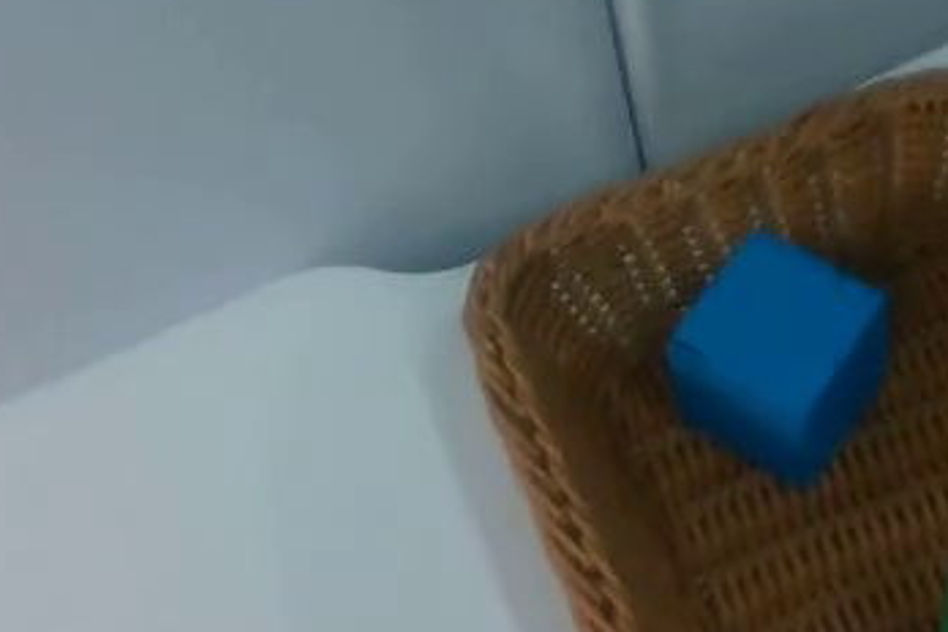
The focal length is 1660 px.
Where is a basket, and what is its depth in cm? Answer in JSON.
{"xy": [543, 486], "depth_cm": 47.5}
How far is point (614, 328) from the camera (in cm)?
54.7
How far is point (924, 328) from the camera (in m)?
0.553
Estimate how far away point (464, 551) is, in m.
0.537
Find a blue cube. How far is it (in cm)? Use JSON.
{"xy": [777, 355], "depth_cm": 49.3}
